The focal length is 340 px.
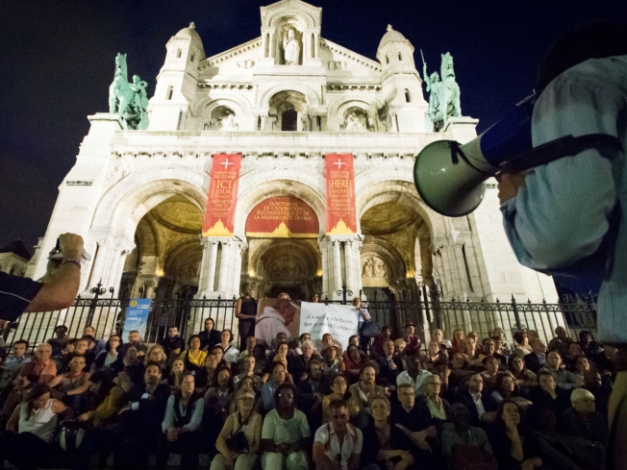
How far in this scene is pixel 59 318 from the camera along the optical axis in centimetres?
940

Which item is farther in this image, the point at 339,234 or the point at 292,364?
the point at 339,234

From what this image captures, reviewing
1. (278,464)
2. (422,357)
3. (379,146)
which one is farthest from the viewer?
(379,146)

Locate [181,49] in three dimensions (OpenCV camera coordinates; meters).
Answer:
(-7.75, -10.81, 19.35)

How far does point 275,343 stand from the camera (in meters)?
7.94

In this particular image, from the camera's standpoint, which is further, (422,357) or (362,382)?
(422,357)

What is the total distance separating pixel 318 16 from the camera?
70.2 feet

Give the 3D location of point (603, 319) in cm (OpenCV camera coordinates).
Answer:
(83, 24, 103)

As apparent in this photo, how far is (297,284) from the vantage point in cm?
1759

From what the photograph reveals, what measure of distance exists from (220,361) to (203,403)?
4.33 feet

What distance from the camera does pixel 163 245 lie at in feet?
56.4

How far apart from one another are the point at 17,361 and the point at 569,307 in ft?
46.3

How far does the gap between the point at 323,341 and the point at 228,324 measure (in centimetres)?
453

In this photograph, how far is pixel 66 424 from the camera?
437 cm

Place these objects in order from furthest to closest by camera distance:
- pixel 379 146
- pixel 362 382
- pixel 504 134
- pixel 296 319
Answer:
pixel 379 146 → pixel 296 319 → pixel 362 382 → pixel 504 134

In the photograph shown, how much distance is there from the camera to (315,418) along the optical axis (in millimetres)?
4878

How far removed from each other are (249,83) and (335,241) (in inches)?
525

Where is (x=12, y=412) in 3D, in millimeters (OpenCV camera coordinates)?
(-4370, 2577, 4566)

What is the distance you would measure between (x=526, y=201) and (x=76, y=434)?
5.79 meters

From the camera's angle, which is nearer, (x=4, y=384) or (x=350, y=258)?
(x=4, y=384)

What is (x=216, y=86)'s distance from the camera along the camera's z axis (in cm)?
2005

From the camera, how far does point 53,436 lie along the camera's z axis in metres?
4.26

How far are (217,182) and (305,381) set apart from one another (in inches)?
347
